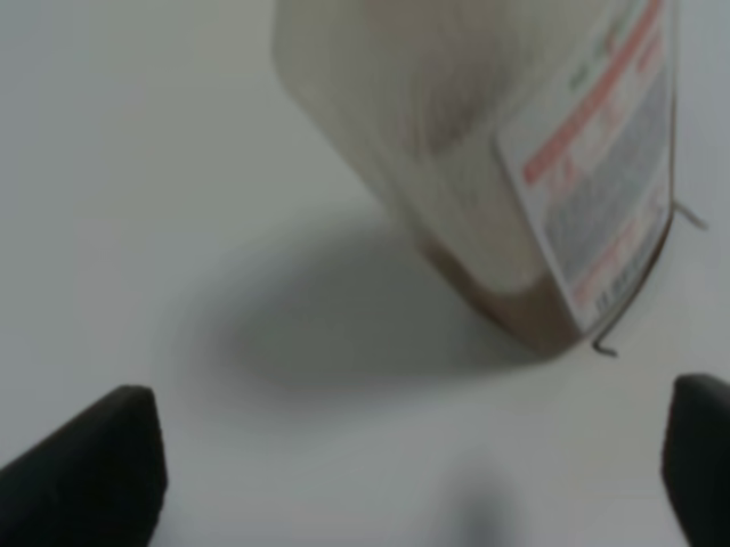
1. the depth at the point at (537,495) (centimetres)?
Measured from the camera, the point at (537,495) is 15.2 centimetres away.
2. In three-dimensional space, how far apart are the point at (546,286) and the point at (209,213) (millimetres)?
The 3D distance between the point at (546,286) and the point at (209,213) comes to 123 millimetres.
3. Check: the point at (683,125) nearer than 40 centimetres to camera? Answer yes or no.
Yes
